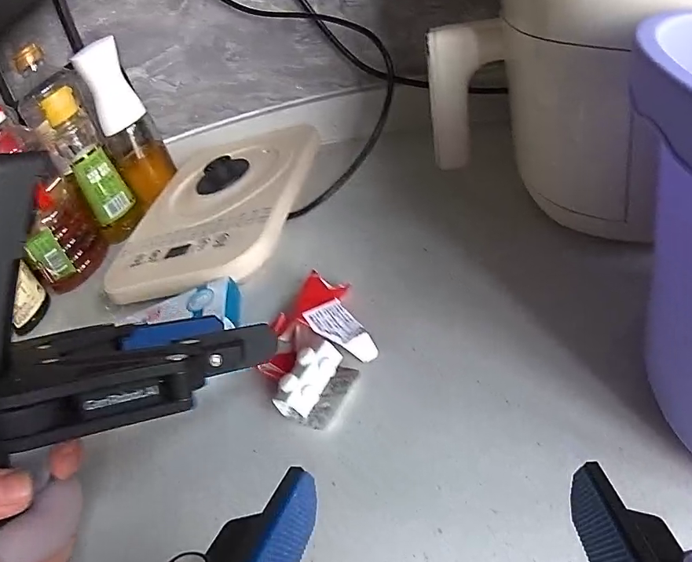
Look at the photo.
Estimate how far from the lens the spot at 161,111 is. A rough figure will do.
Approximately 21 in.
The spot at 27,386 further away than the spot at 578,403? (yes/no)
No.
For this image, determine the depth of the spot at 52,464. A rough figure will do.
Approximately 7 in.
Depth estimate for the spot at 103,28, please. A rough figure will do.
Approximately 18 in.
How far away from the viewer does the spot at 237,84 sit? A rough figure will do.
Approximately 19 in.
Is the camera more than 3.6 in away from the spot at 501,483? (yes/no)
Yes.
